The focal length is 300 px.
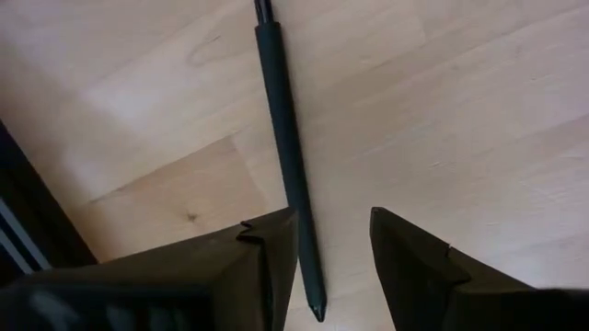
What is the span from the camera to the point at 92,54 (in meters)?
0.13

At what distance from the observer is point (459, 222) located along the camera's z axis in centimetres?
12.7

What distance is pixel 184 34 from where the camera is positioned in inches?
4.82

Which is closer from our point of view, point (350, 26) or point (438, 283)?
point (438, 283)

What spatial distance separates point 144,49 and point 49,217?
9.7cm

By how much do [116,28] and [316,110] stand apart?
0.09 metres

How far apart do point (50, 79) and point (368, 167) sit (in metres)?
0.15

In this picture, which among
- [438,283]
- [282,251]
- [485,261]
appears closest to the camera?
[438,283]

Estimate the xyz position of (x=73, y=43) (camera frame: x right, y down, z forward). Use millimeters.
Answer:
(-99, -55, 130)

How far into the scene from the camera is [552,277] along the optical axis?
0.13 meters

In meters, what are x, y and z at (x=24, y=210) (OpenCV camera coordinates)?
(-0.128, 0.019, 0.138)

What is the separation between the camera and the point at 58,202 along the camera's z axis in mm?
155

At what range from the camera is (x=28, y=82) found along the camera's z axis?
0.454 feet

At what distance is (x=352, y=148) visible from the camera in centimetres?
12.6

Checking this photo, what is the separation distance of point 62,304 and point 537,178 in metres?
0.15

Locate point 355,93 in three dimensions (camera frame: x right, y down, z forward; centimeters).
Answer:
(2.4, -3.0, 11.9)

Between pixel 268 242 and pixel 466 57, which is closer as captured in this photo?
pixel 268 242

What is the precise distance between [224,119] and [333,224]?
68 millimetres

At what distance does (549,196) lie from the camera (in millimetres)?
119

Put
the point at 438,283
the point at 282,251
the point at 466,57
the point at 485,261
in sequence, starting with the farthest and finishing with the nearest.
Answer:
the point at 485,261 → the point at 466,57 → the point at 282,251 → the point at 438,283

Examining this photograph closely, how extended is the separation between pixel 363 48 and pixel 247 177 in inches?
2.88

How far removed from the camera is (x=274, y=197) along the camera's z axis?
0.14 m

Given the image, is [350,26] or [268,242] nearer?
[268,242]
